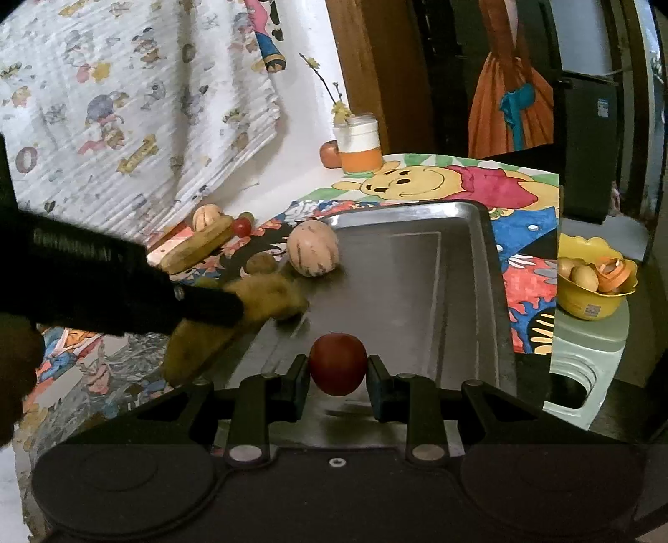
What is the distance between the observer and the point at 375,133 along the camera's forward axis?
51.2 centimetres

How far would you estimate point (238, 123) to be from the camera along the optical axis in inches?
17.55

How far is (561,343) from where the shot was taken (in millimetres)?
492

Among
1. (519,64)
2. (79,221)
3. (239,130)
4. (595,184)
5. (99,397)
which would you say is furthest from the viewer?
(595,184)

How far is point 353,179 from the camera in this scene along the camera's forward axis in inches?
21.14

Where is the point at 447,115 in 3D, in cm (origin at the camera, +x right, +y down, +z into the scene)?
(29.4, -46.6, 71.2)

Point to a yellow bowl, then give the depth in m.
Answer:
(593, 300), 0.419 m

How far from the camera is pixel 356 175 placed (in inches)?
21.72

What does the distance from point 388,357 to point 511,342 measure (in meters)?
0.079

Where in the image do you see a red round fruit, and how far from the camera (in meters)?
(338, 363), 0.130 meters

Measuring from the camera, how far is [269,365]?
214 mm

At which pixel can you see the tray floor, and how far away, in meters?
(417,283), 0.250 meters

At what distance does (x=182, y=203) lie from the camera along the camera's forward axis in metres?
0.429

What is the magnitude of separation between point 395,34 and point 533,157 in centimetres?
75.1

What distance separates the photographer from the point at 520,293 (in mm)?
213

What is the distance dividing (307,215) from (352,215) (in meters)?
0.090

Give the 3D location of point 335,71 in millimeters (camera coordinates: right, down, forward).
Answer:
(-7, -461, 551)

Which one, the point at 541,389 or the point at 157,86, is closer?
the point at 541,389

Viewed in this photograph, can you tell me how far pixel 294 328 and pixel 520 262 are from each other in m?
0.201

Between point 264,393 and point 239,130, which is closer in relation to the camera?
point 264,393
